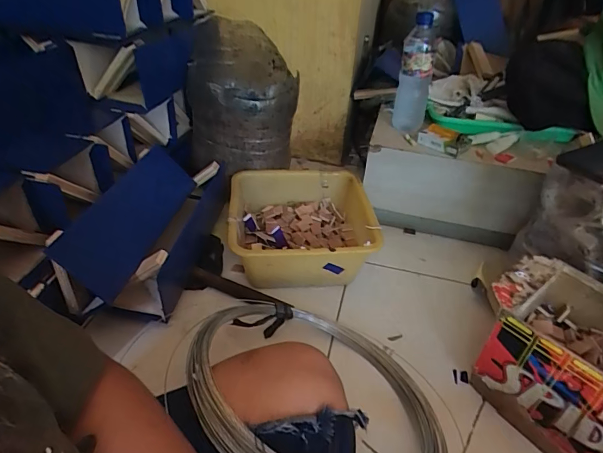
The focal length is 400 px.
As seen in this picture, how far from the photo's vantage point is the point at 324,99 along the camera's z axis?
98.5 centimetres

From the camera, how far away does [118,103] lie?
77.7 centimetres

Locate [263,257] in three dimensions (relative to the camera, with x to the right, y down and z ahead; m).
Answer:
(-0.062, 0.050, 0.656)

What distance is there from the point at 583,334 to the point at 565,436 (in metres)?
0.151

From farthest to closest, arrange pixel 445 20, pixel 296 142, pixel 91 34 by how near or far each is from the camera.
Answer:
1. pixel 445 20
2. pixel 296 142
3. pixel 91 34

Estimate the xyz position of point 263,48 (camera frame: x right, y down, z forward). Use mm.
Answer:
(-82, -379, 853)

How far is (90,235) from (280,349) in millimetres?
388

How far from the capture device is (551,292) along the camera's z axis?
61.4 centimetres

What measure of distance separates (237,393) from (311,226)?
0.437 metres

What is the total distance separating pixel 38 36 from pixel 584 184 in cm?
96.1

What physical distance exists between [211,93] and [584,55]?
74.7 centimetres

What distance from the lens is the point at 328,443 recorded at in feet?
1.325

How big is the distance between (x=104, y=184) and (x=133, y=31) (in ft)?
1.032

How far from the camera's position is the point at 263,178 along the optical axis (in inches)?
34.05

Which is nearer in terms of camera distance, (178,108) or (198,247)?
(198,247)

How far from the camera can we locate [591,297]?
1.914 ft

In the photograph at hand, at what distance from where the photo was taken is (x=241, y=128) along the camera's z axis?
79.3cm

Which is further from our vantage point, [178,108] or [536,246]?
[178,108]

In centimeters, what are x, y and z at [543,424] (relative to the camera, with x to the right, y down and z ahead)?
(31.9, 26.1, 52.7)

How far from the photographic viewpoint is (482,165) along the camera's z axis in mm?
771

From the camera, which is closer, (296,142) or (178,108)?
(178,108)

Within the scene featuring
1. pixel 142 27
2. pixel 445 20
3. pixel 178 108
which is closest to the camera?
pixel 142 27

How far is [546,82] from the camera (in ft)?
2.487
